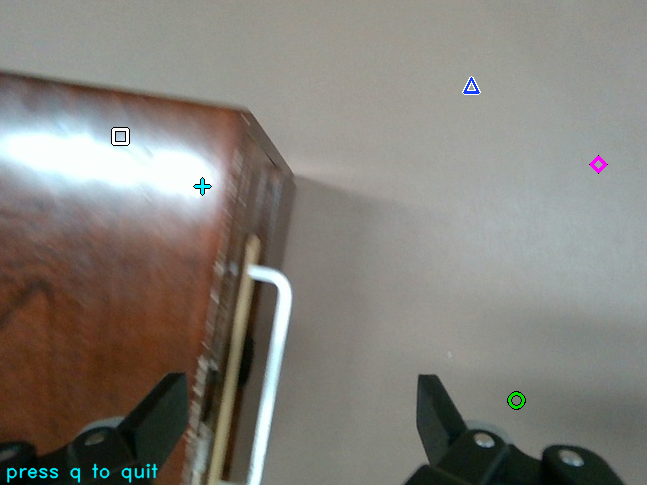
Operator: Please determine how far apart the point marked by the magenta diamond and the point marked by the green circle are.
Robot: Approx. 266 mm.
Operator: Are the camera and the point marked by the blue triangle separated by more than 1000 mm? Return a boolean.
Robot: False
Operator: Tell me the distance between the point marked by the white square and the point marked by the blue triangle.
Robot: Approx. 353 mm.
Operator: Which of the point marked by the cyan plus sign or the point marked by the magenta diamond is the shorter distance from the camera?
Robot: The point marked by the cyan plus sign.
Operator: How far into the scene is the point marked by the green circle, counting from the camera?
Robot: Approx. 414 mm.
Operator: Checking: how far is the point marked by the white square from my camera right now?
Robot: Approx. 216 mm.
